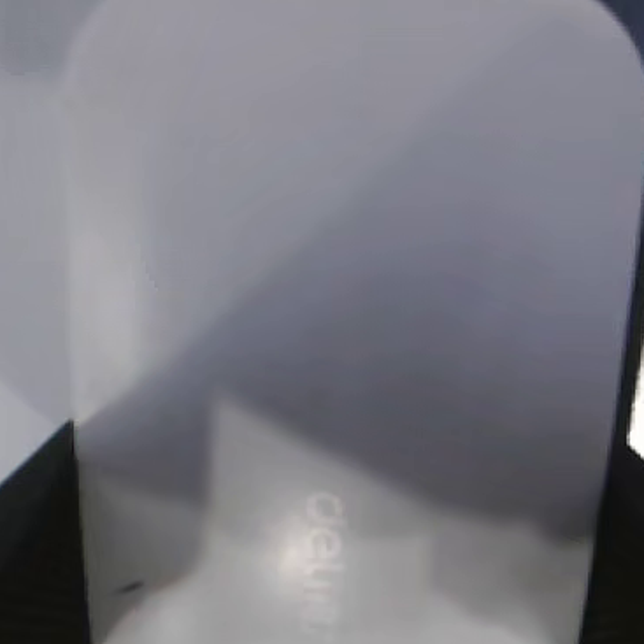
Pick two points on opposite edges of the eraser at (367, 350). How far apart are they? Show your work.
Real size ~ 5.8 cm
Opposite edges: (72, 350), (622, 350)
Apparent size = 622 - 72 = 550 px
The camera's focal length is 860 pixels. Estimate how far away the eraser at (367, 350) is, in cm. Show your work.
Depth = focal length * real size / apparent size = 860 * 5.8 / 550 = 9.1 cm
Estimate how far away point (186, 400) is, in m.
0.092
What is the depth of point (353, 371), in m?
0.091
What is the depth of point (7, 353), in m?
0.150
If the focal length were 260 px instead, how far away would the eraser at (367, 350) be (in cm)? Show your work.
Depth = focal length * real size / apparent size = 260 * 5.8 / 550 = 2.7 cm
